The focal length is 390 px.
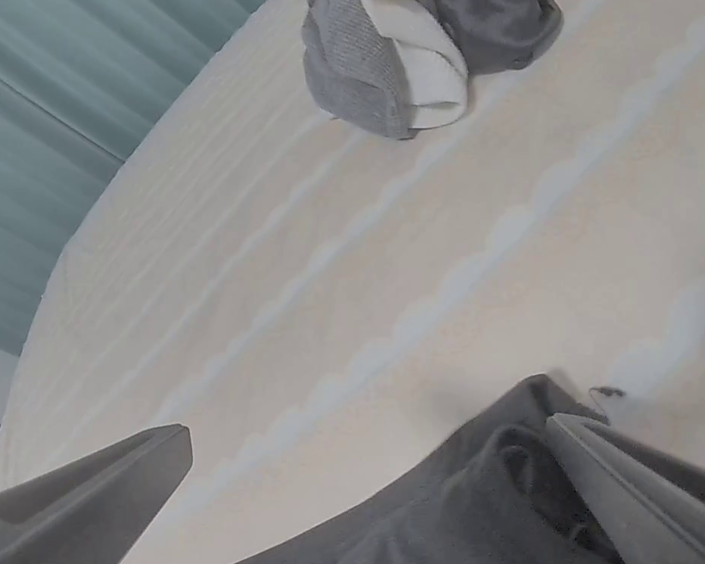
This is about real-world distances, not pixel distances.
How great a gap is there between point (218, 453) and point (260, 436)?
3.9cm

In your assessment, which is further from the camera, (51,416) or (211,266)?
(51,416)

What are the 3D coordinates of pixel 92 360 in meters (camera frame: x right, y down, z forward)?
(-0.338, 0.110, 0.459)

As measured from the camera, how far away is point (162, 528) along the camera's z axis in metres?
0.227

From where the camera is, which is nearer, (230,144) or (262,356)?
(262,356)

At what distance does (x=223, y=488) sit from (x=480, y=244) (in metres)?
0.190

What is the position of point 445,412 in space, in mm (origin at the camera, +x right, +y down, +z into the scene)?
(35, 51, 148)

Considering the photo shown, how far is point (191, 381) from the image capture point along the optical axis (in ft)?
0.901

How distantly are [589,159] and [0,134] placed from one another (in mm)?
1927

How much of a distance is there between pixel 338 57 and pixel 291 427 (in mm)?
219

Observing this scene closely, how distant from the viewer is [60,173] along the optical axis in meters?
1.395

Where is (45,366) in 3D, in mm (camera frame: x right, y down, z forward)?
(-611, 185, 667)

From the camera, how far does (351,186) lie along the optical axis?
0.817ft

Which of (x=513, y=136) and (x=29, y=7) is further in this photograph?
(x=29, y=7)

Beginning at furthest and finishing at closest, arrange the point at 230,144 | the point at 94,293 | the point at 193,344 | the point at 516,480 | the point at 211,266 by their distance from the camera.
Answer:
the point at 94,293 → the point at 230,144 → the point at 211,266 → the point at 193,344 → the point at 516,480

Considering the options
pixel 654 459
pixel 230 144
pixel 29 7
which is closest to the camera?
pixel 654 459

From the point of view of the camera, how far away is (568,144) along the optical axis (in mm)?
157

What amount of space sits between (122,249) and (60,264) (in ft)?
2.902

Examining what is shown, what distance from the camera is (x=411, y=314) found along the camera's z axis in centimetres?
17.8

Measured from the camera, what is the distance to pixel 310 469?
17.6 centimetres

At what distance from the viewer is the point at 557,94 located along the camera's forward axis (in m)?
0.170

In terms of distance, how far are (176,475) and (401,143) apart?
0.697ft

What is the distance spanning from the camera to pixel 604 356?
11.8 cm
